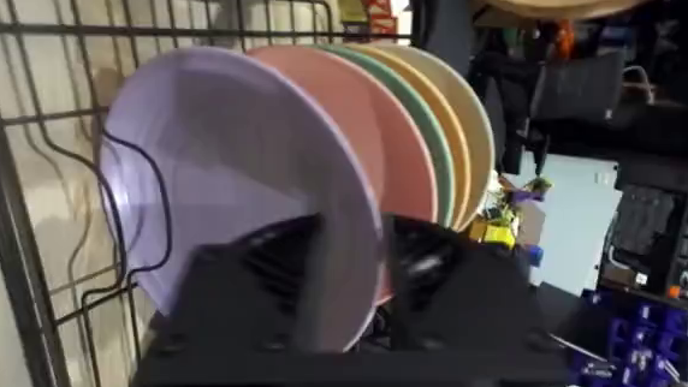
* **nearer item, the point at [480, 117] vs the rack located at [7, 197]:** rack located at [7, 197]
* **the point at [564, 172] depth (from camera) (m):** 4.14
* **the rack located at [7, 197] to the point at [645, 250] dist (m):** 4.63
* **sensor-to-point at [623, 261] distance (m):** 3.93
* **depth order the point at [683, 207] vs the point at [84, 192] - farther:** point at [683, 207]
* **camera-to-point at [645, 250] distance (m):** 3.85
* **Euclidean the point at [683, 207]–the point at [480, 117] (m):** 4.41
* **the point at [199, 21] distance from lens (m):** 0.29
